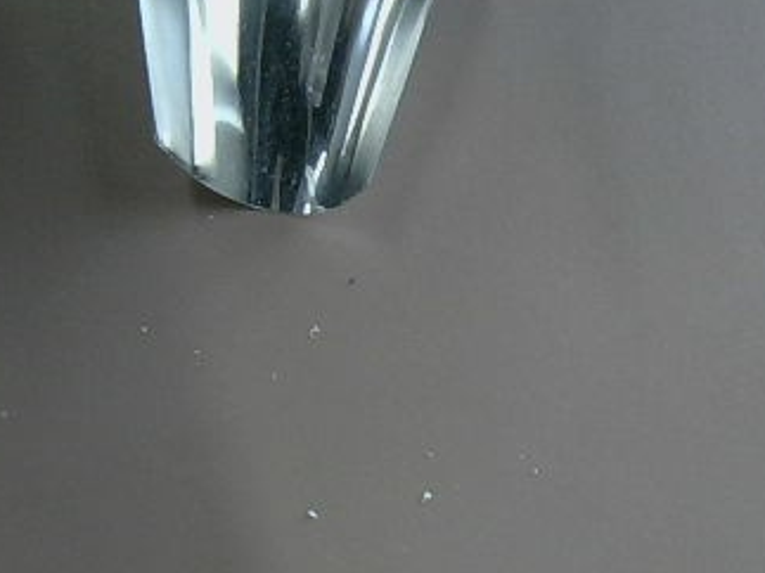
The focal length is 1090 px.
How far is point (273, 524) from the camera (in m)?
0.37
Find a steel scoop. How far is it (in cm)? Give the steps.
Location: (287, 22)
Edges: (143, 35), (422, 35)
Apparent size = 422 - 143 = 279 px
Physical size ~ 8.3 cm
Distance = focal length * physical size / apparent size = 1090 * 8.3 / 279 = 32.4 cm
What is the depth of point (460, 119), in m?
0.36
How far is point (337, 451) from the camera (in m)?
0.37
